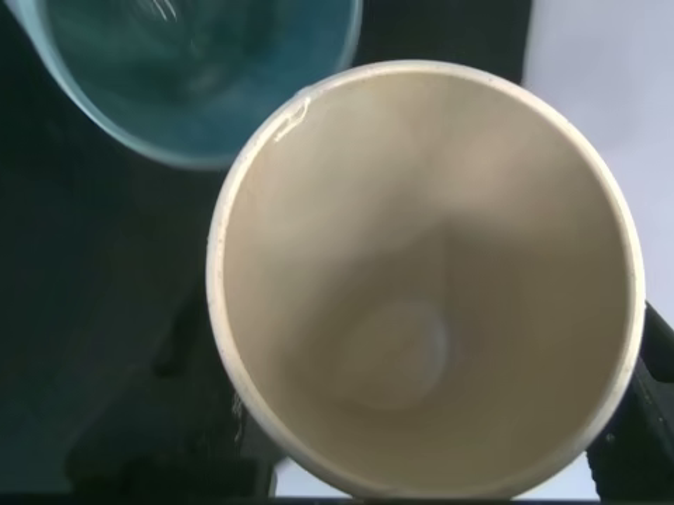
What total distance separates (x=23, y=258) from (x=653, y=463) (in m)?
0.226

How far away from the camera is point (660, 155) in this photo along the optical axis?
359 mm

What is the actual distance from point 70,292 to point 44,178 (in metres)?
0.056

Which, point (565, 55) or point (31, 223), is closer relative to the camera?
point (31, 223)

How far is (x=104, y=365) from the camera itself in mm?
247

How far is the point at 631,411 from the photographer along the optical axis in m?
0.073

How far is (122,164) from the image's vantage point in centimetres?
20.5

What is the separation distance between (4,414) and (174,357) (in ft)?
0.668

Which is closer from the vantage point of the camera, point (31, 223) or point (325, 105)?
point (325, 105)

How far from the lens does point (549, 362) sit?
3.46 inches

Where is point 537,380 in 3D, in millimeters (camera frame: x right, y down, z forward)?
(40, 26, 89)

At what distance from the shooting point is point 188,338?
0.087 m

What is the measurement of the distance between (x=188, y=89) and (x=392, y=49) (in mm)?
139

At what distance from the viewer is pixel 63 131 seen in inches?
7.31

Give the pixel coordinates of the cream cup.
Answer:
(426, 281)

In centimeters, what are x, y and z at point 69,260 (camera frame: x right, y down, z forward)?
(-11.8, 0.4, 21.1)

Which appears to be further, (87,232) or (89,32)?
(87,232)

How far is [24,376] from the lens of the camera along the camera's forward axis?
0.224 meters
